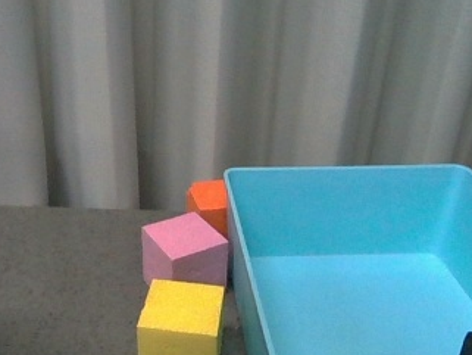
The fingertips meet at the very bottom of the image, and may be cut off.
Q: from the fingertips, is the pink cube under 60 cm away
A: Yes
